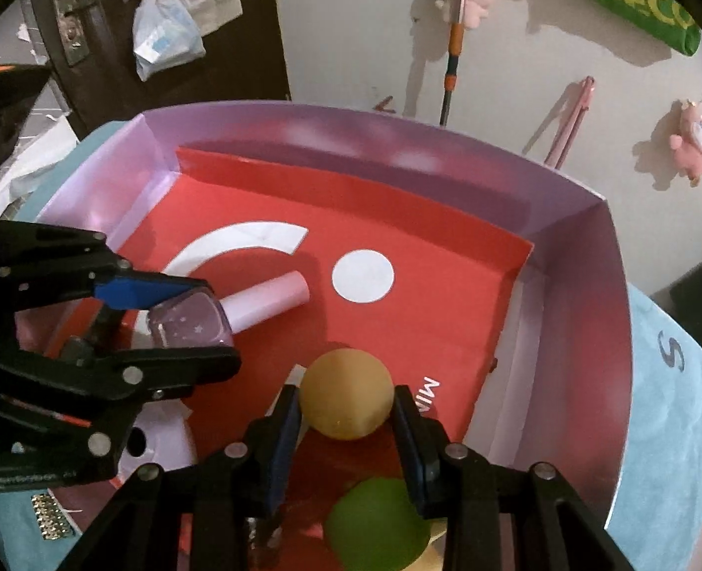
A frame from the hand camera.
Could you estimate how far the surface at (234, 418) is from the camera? 12.4 cm
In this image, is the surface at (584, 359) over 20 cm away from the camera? No
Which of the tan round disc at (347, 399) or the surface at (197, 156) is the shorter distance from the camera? The tan round disc at (347, 399)
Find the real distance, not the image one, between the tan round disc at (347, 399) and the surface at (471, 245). 10.2 cm
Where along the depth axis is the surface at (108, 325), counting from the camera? 13.7 cm
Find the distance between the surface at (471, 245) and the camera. 15.3 cm
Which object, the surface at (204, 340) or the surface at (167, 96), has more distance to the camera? The surface at (167, 96)
